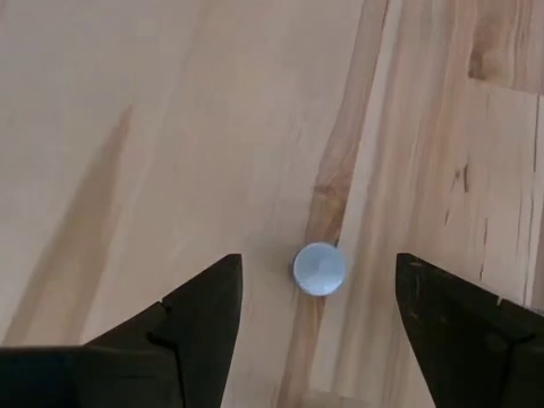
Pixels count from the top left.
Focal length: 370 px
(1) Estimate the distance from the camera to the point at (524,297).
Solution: 149mm
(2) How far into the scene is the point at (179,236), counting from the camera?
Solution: 156mm
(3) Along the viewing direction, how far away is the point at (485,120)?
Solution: 162mm
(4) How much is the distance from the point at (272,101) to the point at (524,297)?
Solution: 137mm
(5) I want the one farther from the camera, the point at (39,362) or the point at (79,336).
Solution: the point at (79,336)
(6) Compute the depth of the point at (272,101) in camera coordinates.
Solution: 165mm
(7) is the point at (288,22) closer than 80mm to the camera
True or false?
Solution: false
